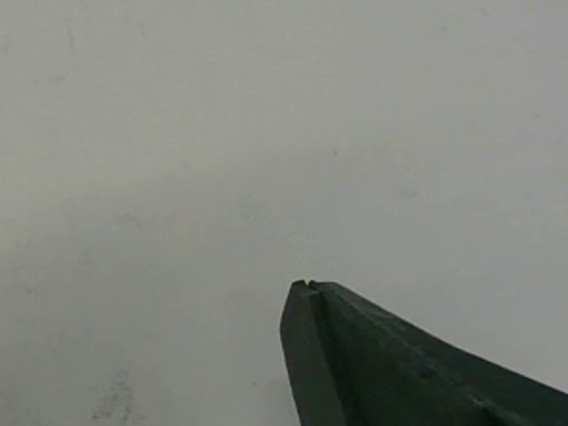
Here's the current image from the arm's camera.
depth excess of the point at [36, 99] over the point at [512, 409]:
0.124 m
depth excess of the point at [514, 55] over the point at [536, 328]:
0.044 m
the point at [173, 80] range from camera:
0.234 m
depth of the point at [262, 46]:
0.248 m
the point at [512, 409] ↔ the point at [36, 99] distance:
0.162 m
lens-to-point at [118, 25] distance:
0.238 m
